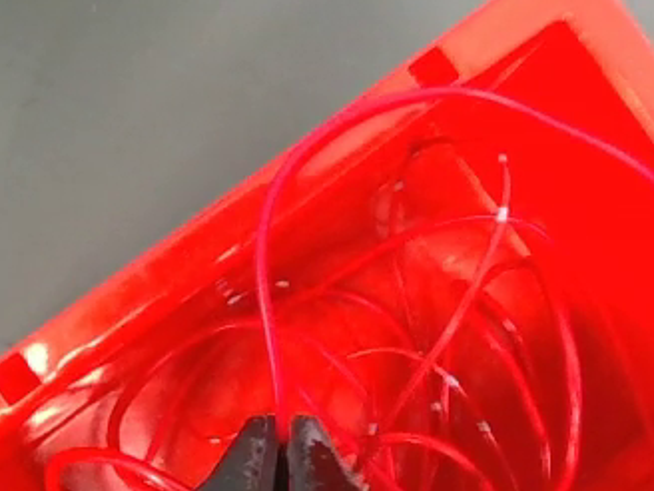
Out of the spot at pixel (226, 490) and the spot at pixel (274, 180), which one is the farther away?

It would be the spot at pixel (274, 180).

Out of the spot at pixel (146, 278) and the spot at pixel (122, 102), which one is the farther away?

It would be the spot at pixel (122, 102).

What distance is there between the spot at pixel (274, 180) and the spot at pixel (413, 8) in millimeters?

It comes to 111 mm.

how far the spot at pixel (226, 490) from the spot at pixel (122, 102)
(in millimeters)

Around 139 mm, point to point.

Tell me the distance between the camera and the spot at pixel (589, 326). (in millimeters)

Depth: 205 mm.

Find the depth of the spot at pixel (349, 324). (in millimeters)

204 mm.

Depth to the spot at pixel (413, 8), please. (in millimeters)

Depth: 227 mm.

